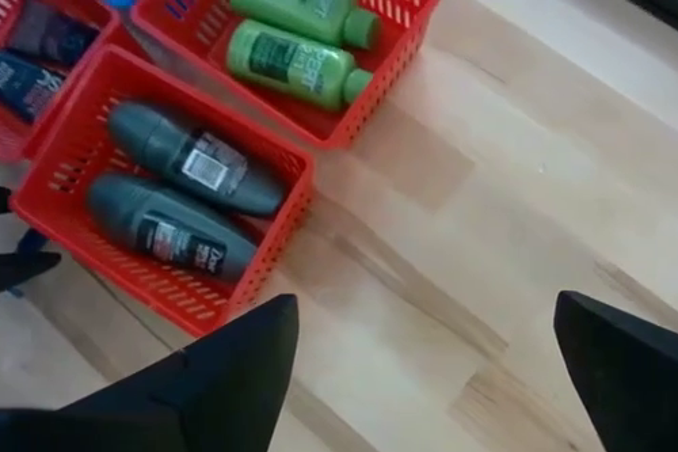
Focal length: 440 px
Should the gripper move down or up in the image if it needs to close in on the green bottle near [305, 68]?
up
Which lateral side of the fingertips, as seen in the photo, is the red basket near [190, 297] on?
left
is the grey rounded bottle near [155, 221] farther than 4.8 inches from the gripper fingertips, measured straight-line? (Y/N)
Y
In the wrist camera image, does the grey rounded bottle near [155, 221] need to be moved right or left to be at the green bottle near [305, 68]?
right
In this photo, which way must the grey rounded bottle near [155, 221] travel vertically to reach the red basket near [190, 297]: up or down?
down
